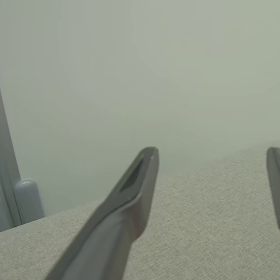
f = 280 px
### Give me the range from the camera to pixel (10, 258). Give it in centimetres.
29.0 centimetres.

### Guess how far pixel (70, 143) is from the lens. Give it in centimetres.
64.6 centimetres.

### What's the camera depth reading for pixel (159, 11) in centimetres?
60.9 centimetres.

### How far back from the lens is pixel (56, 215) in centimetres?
35.2 centimetres.

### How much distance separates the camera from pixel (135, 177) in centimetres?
9.2 centimetres.

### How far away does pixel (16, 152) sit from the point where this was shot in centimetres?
60.5 centimetres.

